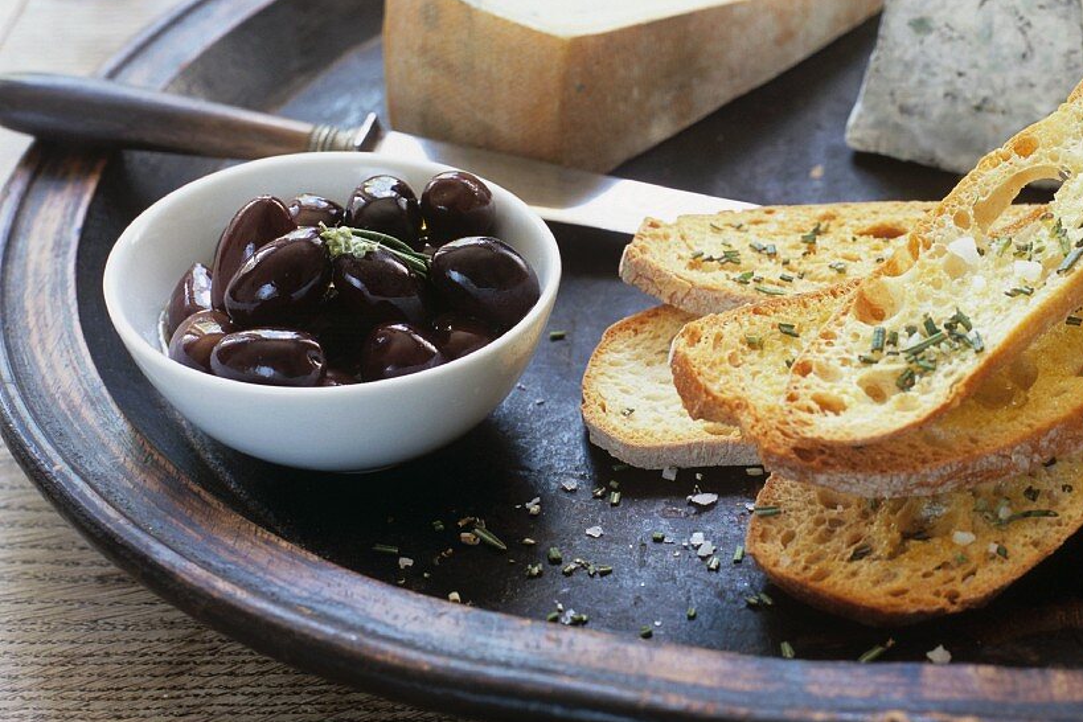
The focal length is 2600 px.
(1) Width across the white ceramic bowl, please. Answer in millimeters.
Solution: 92 mm
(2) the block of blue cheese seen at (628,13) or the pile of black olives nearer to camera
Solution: the pile of black olives
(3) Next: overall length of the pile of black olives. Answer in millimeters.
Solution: 81 mm
